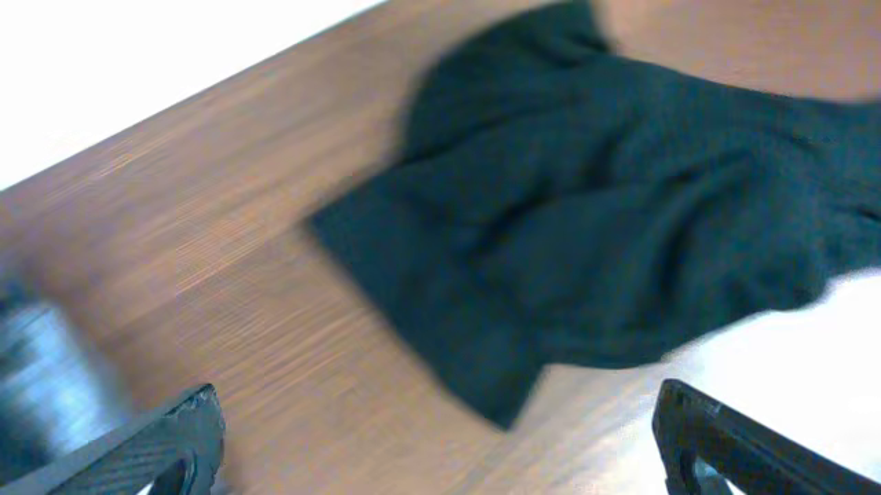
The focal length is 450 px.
How long is a straight line from the fingertips to the black garment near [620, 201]?
A) 0.555 metres
B) 0.179 metres
C) 0.315 metres
D) 0.976 metres

C)

